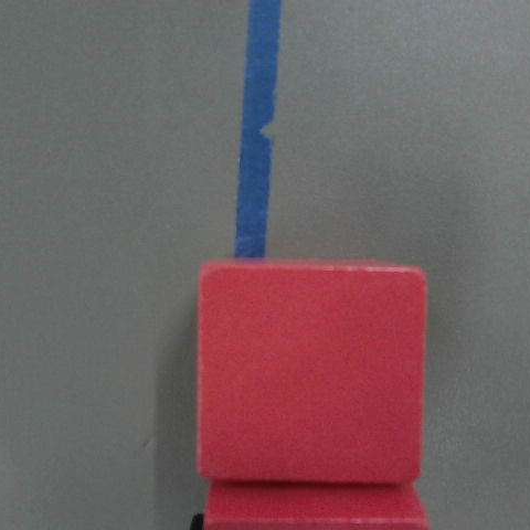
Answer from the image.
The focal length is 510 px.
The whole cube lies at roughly 115 mm from the camera.
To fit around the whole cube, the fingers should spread 51 mm.
